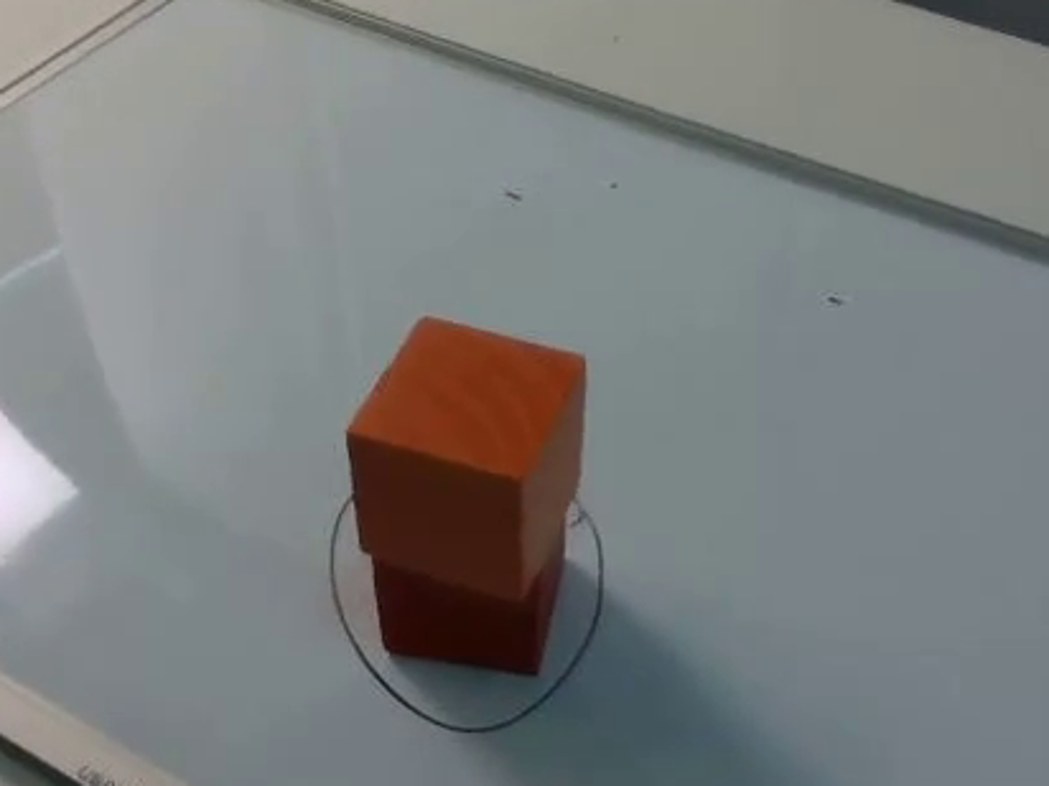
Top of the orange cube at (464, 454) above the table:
0.110m
